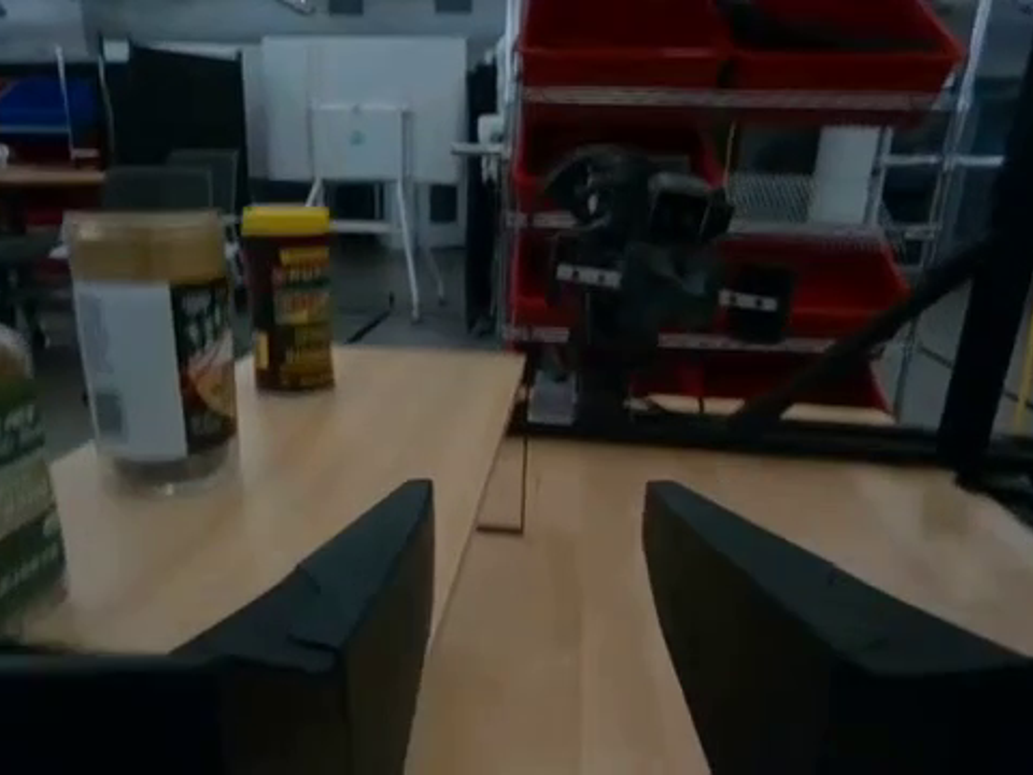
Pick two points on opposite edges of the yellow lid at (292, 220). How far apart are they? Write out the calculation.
True size ≈ 4.7 cm
Edge pixels: (242, 220), (328, 220)
Size in the image = 328 - 242 = 86 px
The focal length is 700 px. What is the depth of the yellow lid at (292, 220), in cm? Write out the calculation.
Distance = focal length · true size / size in the image = 700 · 4.7 / 86 = 38.3 cm
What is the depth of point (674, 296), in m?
0.49
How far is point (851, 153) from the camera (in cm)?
215.7
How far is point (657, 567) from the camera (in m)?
0.10
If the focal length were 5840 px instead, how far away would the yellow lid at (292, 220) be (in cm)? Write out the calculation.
Distance = focal length · true size / size in the image = 5840 · 4.7 / 86 = 319.2 cm
